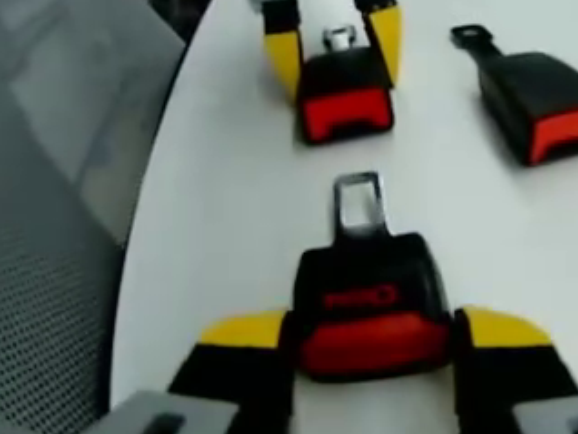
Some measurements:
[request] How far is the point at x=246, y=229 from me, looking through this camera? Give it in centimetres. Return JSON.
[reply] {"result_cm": 18.7}
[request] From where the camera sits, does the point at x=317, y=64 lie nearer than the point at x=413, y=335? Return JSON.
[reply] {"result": false}
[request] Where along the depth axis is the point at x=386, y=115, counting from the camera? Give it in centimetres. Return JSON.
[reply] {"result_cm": 19.1}
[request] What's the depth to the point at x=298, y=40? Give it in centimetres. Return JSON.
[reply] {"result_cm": 22.3}
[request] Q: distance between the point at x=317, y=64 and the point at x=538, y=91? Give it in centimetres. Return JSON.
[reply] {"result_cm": 12.9}
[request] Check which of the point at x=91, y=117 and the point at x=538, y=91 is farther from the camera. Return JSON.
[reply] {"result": "point at x=91, y=117"}
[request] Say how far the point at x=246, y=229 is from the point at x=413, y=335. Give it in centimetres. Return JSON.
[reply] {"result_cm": 10.3}
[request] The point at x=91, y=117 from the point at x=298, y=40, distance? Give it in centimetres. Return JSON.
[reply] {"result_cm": 16.0}
